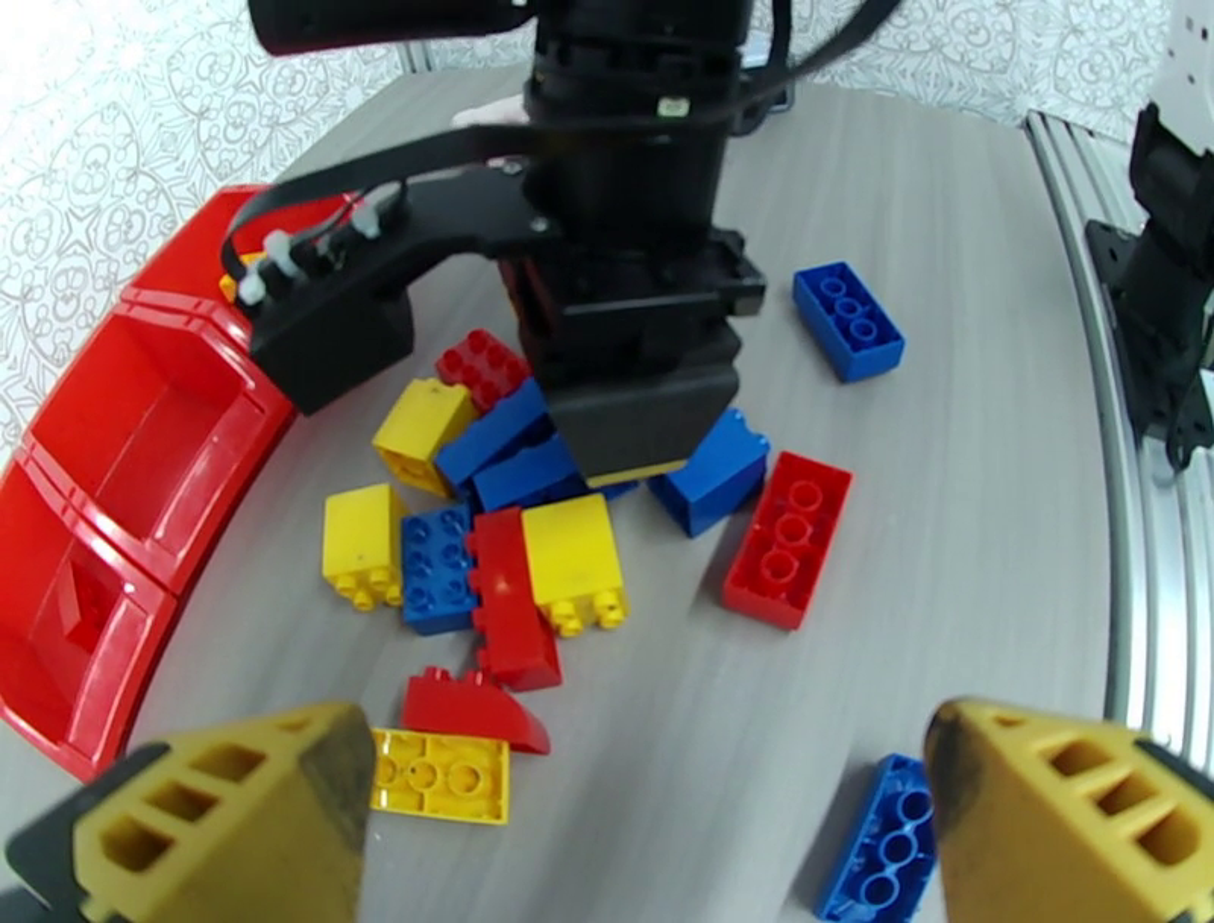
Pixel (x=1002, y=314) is 0.0 inches above the tabletop.
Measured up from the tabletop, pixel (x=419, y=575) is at 0.7 inches.
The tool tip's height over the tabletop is 5.3 inches.
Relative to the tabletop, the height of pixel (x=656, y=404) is 3.6 inches.
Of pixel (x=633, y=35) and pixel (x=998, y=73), pixel (x=998, y=73) is lower.
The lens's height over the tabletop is 9.3 inches.
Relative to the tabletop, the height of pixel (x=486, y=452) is 1.2 inches.
